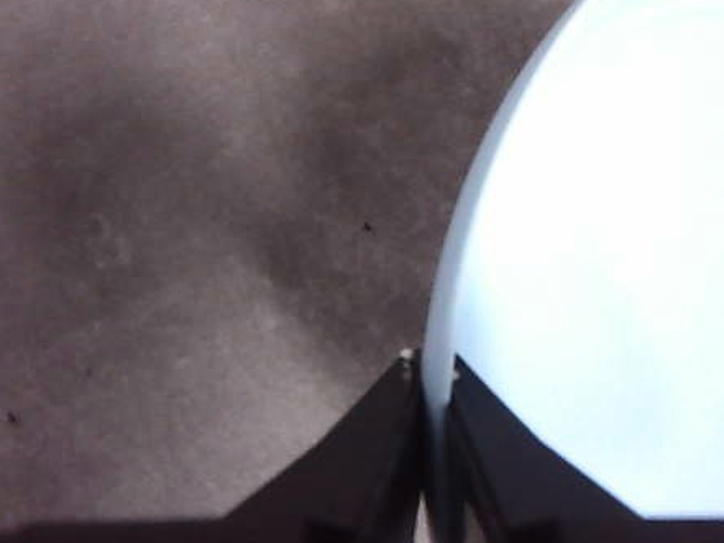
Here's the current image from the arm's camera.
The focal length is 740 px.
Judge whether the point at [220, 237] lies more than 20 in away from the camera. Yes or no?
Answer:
No.
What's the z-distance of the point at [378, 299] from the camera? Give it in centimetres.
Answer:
30.5 cm.
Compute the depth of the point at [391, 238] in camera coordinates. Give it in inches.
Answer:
12.3 in.
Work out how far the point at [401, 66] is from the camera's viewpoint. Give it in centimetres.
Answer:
33.1 cm.
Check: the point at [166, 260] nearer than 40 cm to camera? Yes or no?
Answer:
Yes.
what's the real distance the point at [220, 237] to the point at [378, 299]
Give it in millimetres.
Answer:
67 mm.
